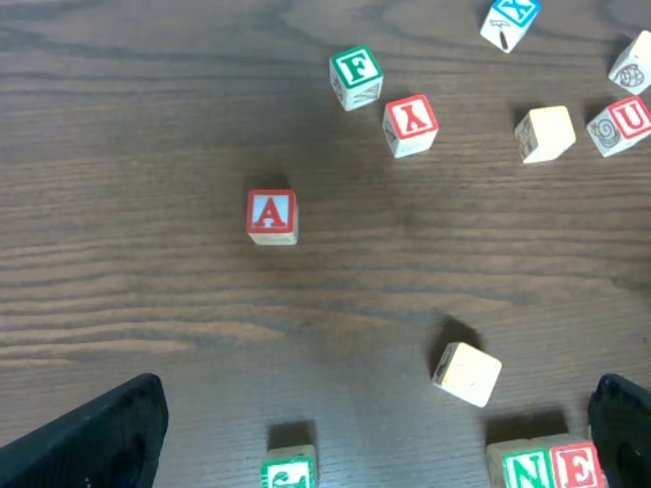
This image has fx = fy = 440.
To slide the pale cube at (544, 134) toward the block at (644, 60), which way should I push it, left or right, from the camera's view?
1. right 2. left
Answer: 1
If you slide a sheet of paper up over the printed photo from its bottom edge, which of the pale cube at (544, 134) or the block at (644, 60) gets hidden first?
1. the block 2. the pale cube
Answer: 2
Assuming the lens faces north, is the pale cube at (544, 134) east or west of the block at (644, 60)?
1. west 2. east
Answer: 1
